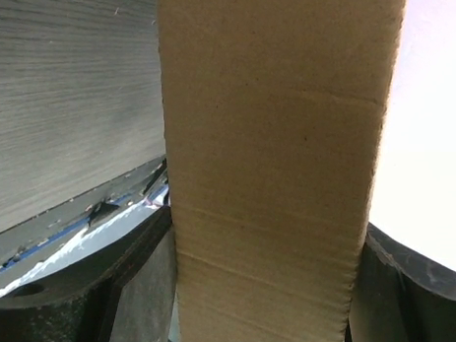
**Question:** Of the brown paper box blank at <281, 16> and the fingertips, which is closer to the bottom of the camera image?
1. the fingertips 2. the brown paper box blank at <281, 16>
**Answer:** 1.

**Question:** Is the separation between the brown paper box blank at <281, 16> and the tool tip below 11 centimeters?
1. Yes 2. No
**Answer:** 1.

